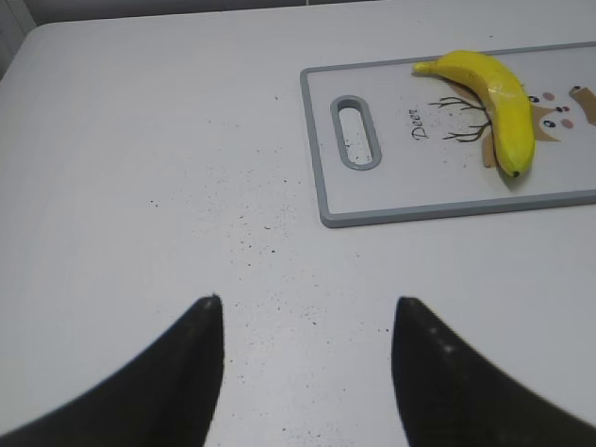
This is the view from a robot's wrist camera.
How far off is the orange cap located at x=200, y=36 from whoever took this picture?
Not found
Find the board. Give the pixel, then the depth in meters.
x=321, y=166, 0.442 metres
